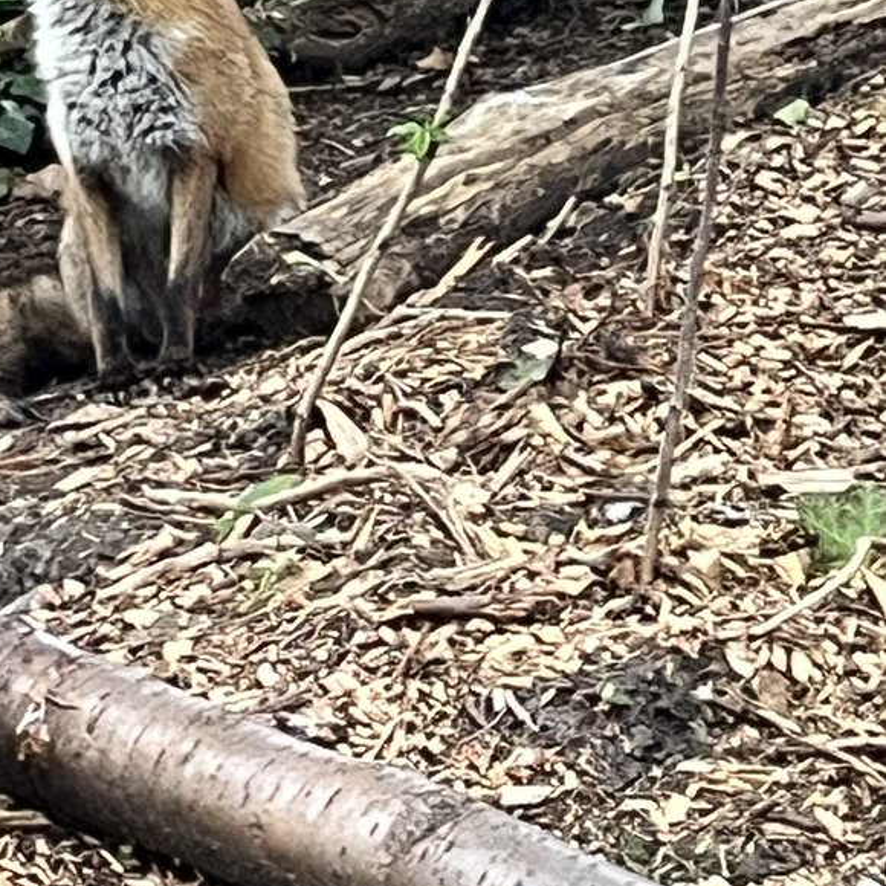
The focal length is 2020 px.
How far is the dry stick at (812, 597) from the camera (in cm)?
352.5
